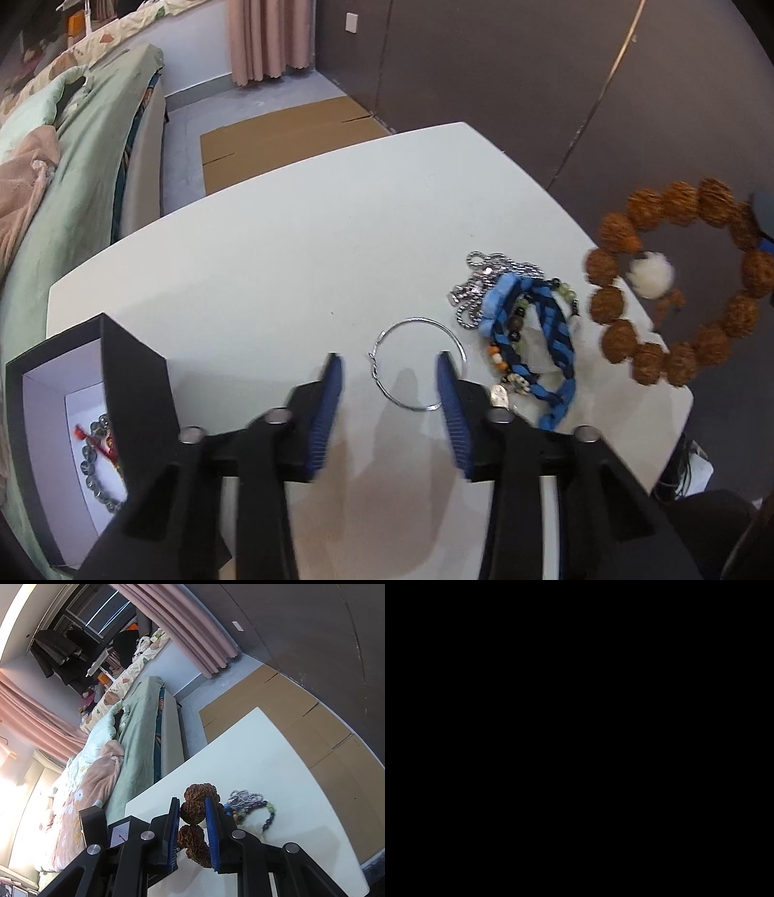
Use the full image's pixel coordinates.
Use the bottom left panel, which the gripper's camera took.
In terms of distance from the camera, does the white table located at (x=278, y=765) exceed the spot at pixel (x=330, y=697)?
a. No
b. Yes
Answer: a
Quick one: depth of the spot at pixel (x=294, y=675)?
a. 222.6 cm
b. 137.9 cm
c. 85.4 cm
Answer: c
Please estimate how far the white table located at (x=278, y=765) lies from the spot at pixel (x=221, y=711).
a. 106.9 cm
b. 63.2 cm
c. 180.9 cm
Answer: a
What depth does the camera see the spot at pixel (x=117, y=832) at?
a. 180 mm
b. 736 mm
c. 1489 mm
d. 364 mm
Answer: d
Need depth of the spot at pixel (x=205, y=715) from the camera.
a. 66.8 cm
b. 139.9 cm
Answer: b
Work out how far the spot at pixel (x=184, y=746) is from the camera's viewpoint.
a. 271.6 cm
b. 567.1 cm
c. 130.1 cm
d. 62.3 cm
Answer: c
